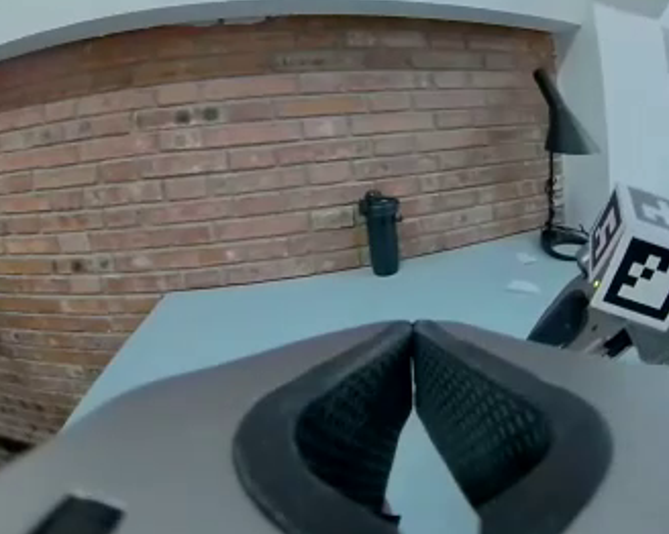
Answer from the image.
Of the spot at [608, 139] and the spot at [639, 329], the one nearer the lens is the spot at [639, 329].
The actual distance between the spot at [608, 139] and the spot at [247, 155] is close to 0.99 m.
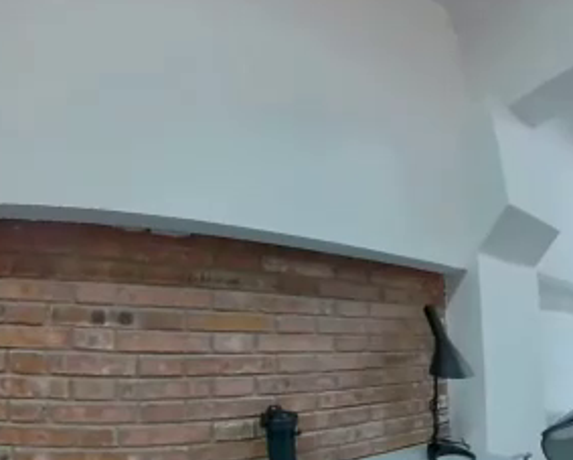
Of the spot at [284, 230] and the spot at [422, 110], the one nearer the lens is the spot at [284, 230].
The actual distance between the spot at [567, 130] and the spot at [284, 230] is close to 2.39 m.
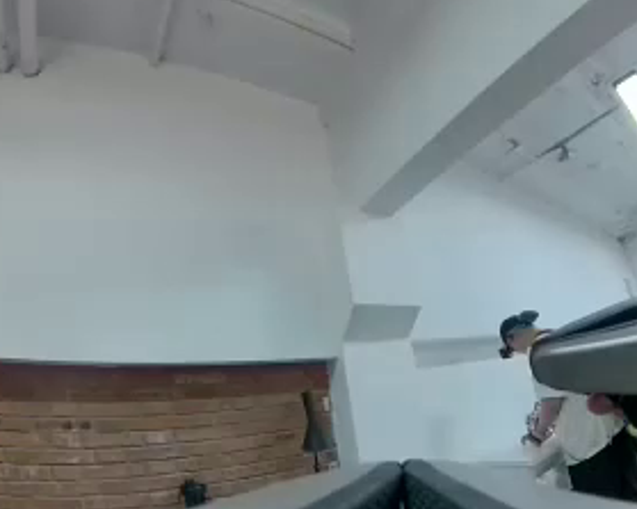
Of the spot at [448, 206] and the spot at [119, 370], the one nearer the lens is the spot at [119, 370].
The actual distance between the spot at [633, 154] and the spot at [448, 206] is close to 2.34 m.
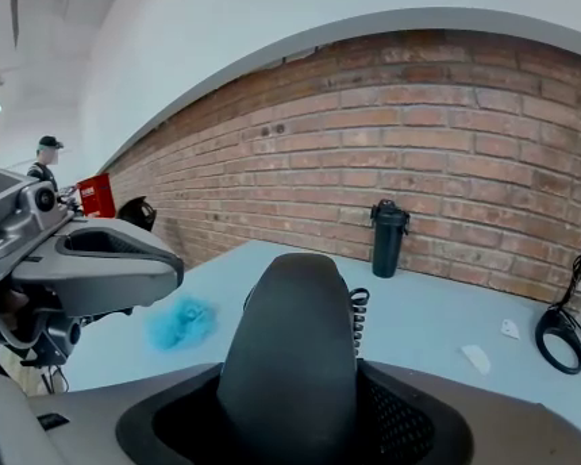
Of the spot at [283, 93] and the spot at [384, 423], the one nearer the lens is the spot at [384, 423].
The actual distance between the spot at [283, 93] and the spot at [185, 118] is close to 0.64 m.
